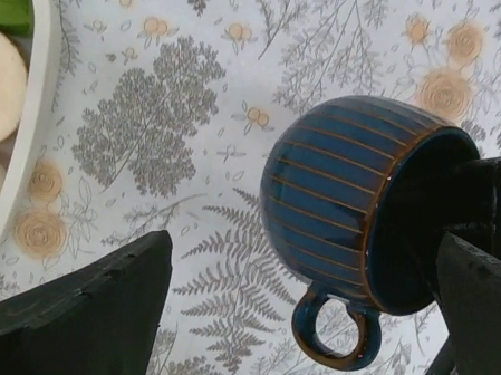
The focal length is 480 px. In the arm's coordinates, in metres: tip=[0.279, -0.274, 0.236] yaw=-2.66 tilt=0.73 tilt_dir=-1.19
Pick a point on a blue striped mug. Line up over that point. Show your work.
Blue striped mug: at (340, 204)
Going straight down, the gripper lands at: (296, 222)
Offset right in the image ≈ 0.014 m
Offset up in the image ≈ 0.008 m
Image right, in the arm's axes = (cos(yaw), sin(yaw)) = (cos(-2.66), sin(-2.66)) = (-0.886, -0.463)
Image up, in the arm's axes = (-sin(yaw), cos(yaw)) = (0.463, -0.886)
Move = offset right × image right + offset up × image up = 0.014 × (-0.886, -0.463) + 0.008 × (0.463, -0.886) = (-0.009, -0.014) m
Goal = tip + move = (0.279, -0.274) + (-0.009, -0.014) = (0.270, -0.288) m
Length of the move = √((-0.009)² + (-0.014)²) = 0.017 m
Lined up before moving (within 0.02 m)? 0.017 < 0.02, so yes
